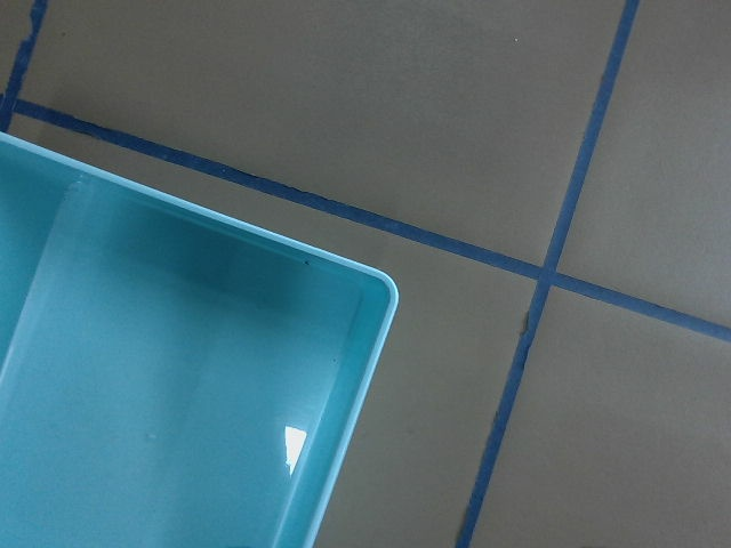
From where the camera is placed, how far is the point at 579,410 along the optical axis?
0.400m

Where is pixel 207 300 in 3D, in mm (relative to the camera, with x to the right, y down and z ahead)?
(-114, 20, 378)

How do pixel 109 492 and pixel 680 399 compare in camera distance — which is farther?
pixel 680 399

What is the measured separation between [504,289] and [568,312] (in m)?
0.052

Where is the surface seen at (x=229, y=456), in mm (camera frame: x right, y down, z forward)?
(-99, 132, 379)

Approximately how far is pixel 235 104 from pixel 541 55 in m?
0.230

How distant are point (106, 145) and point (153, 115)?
3.9 centimetres

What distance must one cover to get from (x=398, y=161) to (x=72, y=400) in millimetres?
290

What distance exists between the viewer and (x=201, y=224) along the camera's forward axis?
1.239 feet

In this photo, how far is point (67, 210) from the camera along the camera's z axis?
37.0 cm

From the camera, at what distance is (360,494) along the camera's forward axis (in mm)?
390

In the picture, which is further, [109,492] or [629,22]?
[629,22]

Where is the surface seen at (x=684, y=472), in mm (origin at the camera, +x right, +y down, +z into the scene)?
(244, 154, 405)

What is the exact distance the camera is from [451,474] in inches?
15.52

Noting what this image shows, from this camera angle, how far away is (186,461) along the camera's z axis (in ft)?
1.237

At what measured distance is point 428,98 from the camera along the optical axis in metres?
0.391

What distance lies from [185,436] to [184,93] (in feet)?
0.810

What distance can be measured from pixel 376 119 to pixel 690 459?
353mm

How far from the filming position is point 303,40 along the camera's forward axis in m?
0.385

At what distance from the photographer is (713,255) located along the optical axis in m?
0.405
